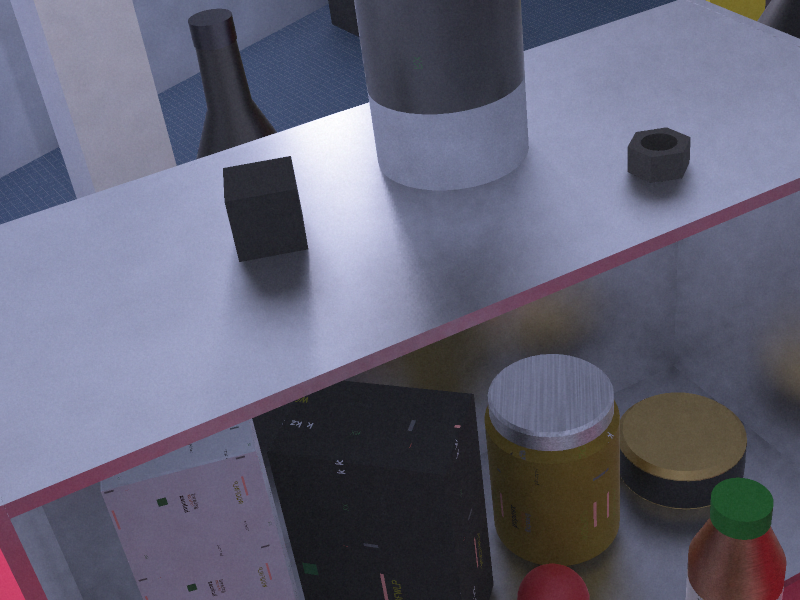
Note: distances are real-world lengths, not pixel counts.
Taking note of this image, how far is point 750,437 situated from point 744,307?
0.330 feet

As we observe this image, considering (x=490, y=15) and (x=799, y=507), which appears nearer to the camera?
(x=490, y=15)

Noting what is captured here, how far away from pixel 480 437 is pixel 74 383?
398 mm

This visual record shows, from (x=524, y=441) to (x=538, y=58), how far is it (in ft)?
0.727

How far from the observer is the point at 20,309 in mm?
479

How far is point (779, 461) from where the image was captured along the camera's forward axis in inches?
29.42

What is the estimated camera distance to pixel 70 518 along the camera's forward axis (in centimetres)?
64.6

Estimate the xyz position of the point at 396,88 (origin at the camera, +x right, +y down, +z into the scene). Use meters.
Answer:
(-0.002, -0.096, 0.496)

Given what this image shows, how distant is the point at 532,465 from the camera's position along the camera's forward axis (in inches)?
25.28

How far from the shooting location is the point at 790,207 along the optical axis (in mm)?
654

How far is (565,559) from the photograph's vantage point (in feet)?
2.249

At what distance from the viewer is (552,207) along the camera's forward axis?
49.6 cm

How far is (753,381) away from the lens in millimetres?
752

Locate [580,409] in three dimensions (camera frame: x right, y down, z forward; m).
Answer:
(0.106, 0.064, 0.643)

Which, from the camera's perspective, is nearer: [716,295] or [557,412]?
[557,412]

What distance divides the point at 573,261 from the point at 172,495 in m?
0.196

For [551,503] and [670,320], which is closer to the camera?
[551,503]
